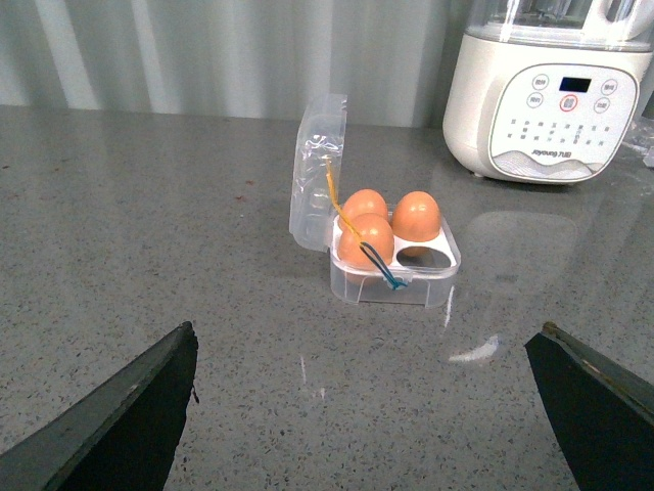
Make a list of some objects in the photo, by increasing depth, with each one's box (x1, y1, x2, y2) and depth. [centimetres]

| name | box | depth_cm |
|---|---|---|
| brown egg | [337, 213, 394, 270] | 29.4 |
| clear plastic egg carton | [329, 216, 461, 308] | 29.6 |
| brown egg | [391, 191, 441, 256] | 32.0 |
| brown egg | [338, 189, 388, 230] | 33.2 |
| white blender | [443, 0, 654, 184] | 44.1 |

